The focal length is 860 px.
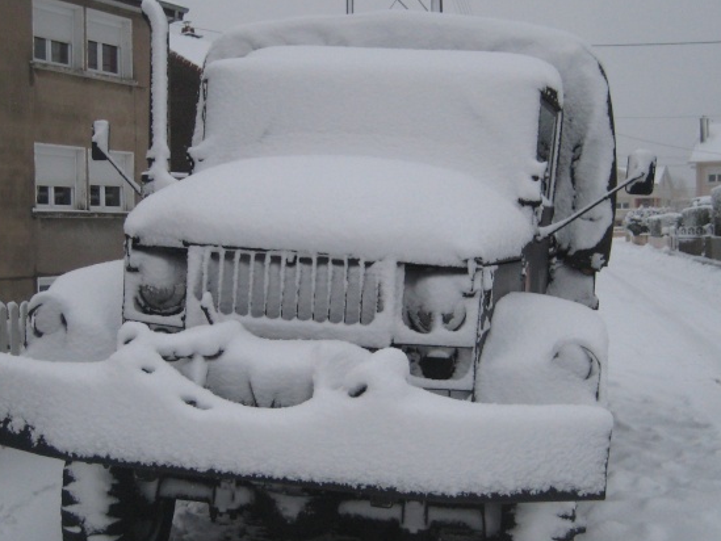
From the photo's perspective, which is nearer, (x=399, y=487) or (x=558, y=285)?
(x=399, y=487)

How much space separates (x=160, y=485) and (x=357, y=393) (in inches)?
40.2

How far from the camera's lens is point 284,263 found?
3275 mm

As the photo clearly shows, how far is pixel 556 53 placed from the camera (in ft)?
16.8

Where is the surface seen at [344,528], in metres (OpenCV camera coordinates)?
(-0.06, 0.93, 3.06)

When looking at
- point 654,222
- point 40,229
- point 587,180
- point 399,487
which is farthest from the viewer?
point 654,222

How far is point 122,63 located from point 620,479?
16785mm

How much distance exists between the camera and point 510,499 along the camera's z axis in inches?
101

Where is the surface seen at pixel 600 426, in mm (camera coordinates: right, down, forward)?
(724, 470, 2586)

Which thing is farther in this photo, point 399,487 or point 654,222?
point 654,222

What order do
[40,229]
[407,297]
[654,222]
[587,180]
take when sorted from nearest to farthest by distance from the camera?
1. [407,297]
2. [587,180]
3. [40,229]
4. [654,222]

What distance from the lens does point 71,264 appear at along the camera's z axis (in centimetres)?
1747

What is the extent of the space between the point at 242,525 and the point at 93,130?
227 cm

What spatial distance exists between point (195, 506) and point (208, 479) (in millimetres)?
1746

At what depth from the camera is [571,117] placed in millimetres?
5266

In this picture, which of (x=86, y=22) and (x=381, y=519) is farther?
(x=86, y=22)

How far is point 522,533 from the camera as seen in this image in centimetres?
295

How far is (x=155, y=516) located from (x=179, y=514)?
0.87 meters

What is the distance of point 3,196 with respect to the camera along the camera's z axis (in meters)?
16.1

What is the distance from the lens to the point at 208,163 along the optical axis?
4.67 m

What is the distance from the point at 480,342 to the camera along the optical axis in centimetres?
327

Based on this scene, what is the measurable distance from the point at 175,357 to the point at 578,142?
327 centimetres

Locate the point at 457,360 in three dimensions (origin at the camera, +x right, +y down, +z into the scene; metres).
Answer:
(0.36, 0.34, 3.20)
